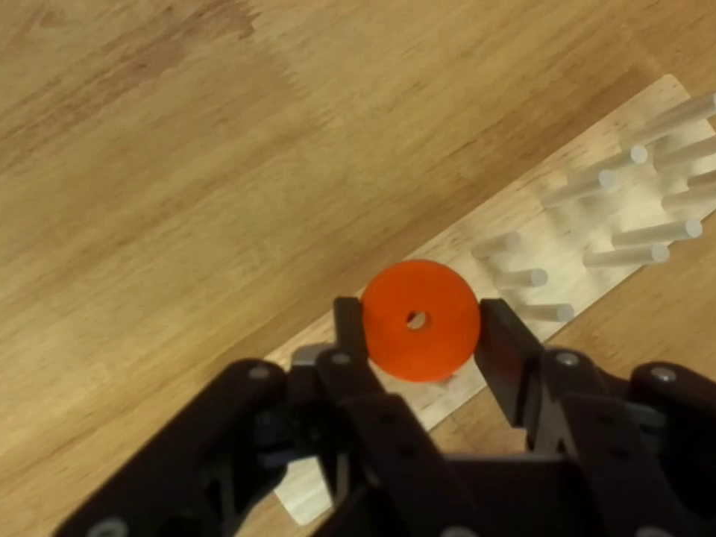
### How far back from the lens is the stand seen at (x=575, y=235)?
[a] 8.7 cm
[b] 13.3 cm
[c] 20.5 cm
c

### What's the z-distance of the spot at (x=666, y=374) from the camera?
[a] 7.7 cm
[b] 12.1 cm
b

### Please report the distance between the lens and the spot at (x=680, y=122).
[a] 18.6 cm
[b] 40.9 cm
a

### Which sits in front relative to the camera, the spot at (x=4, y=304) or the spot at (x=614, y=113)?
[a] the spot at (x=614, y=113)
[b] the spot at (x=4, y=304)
b

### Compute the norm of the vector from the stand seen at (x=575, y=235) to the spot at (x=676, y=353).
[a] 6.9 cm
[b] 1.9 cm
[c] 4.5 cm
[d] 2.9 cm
a

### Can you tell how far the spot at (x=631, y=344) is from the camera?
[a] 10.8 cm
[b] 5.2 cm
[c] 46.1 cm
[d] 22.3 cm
d

